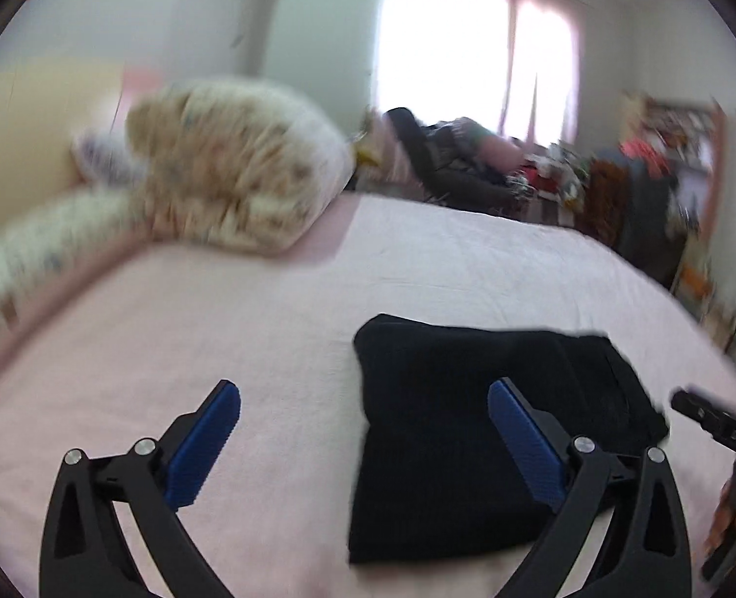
How far does the point at (253, 323) lie from the point of view of this shot?
Around 372 millimeters.
How far does the pink bed @ (269, 332) lie from the point of view of this shot?
Around 362 millimeters.
How far does the floral pillow @ (235, 175) lie from the point of view of this shot?
Around 515 millimeters.
